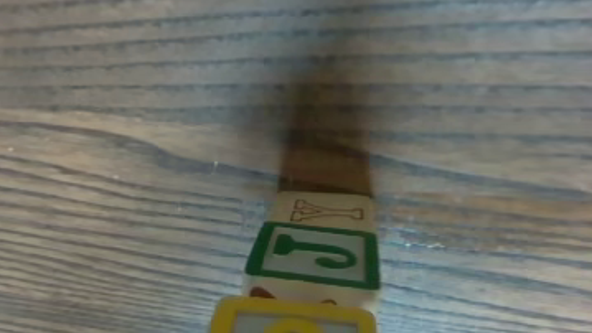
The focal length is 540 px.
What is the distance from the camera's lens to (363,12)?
152 mm

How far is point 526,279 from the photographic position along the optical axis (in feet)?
0.55

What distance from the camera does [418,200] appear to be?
16.5 cm

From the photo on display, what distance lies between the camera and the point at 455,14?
14.9 centimetres

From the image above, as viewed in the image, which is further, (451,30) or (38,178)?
(38,178)

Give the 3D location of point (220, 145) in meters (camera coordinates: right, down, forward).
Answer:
(-0.024, -0.006, 0.168)

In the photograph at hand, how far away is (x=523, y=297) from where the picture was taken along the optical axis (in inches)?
6.71

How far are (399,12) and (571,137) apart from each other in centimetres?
6.0

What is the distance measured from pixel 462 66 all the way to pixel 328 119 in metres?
0.04

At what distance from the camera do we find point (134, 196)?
17.6 centimetres

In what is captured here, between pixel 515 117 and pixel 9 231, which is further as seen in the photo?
pixel 9 231

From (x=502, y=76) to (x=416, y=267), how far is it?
2.47 inches

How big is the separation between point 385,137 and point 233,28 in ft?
0.18

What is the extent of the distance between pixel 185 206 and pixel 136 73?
45mm

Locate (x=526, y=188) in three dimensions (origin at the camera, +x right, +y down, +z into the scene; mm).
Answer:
(67, 7, 161)

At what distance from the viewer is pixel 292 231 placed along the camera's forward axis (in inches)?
5.22

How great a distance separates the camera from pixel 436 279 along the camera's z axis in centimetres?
17.2

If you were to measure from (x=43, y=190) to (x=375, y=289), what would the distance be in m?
0.12

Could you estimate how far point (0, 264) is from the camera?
19.0cm

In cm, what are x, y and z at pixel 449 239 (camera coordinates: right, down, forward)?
(4.7, 2.3, 16.8)

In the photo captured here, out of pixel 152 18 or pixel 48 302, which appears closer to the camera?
pixel 152 18
